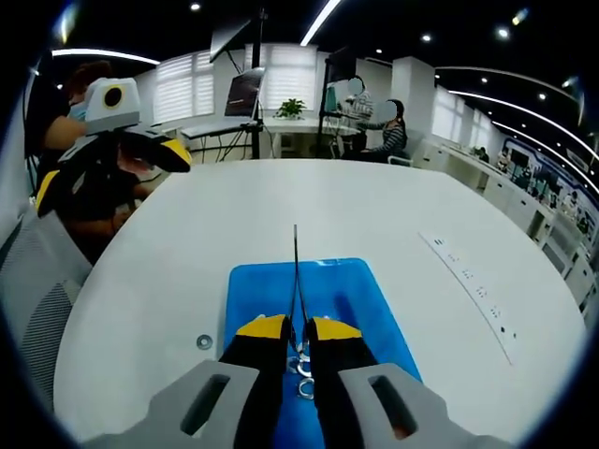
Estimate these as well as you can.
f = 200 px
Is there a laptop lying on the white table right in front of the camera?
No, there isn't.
Tell me how far into the scene the container seen at (254, 299) sits, measured from the camera. A rough figure will do.
17 cm.
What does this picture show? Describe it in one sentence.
A gripper with yellow and black fingers is held over a blue tray with metal rings in it on a white table, with a power strip to the right and people in an office behind.
Please report the distance between the lens and the tweezers seen at (297, 271). A rough figure will do.
17 cm.
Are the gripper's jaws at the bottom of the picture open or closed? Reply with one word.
Closed
